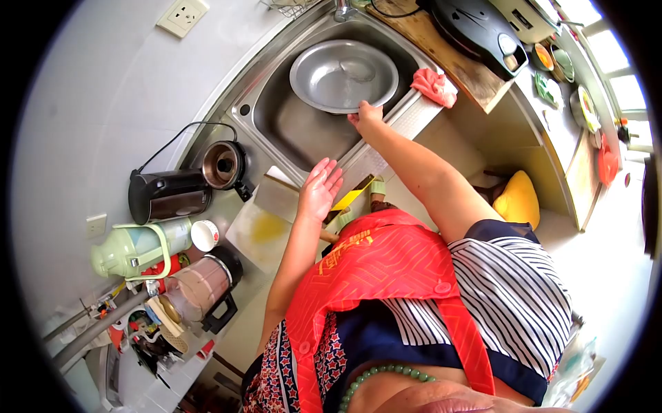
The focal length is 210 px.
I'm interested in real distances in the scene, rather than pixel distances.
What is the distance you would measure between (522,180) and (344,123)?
3.083ft

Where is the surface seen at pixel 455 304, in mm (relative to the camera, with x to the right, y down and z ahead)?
(109, 91, 157)

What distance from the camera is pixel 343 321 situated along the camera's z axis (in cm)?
21.2

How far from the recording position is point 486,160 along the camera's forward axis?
3.929 ft

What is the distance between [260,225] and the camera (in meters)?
0.604

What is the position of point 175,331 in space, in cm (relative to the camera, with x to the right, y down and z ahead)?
(-62.9, 49.1, 53.6)

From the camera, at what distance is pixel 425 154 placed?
0.341m

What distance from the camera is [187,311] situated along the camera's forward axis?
619 millimetres

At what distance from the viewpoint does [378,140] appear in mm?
431

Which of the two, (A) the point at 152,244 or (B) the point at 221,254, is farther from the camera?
(B) the point at 221,254

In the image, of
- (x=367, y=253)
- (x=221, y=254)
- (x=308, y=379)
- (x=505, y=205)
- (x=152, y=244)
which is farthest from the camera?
(x=505, y=205)

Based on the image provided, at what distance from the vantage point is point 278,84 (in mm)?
603

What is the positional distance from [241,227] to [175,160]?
0.332 meters

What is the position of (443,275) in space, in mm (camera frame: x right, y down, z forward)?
(112, 73, 193)

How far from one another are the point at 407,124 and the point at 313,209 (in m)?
0.353

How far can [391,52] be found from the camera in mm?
555

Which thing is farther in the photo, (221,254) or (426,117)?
(221,254)

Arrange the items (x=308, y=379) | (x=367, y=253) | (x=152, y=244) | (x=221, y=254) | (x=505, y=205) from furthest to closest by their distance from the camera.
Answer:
(x=505, y=205)
(x=221, y=254)
(x=152, y=244)
(x=367, y=253)
(x=308, y=379)

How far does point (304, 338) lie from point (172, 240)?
59.9 cm

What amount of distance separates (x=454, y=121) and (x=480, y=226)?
150.4 cm

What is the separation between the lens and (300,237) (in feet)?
1.402

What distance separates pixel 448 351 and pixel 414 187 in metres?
0.284

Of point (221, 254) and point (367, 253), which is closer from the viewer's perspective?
point (367, 253)
